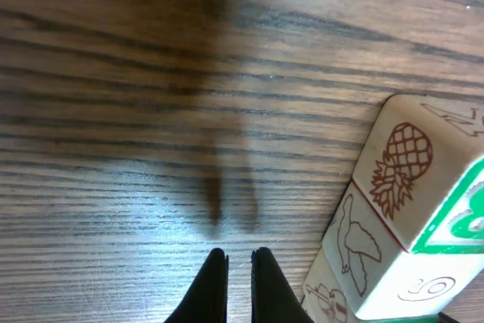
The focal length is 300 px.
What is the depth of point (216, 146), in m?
0.081
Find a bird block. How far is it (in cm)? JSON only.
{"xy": [324, 304], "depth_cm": 10.7}
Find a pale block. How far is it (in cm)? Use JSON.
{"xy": [441, 172], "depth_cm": 6.3}
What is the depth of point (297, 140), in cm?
8.5
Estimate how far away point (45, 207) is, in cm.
8.4
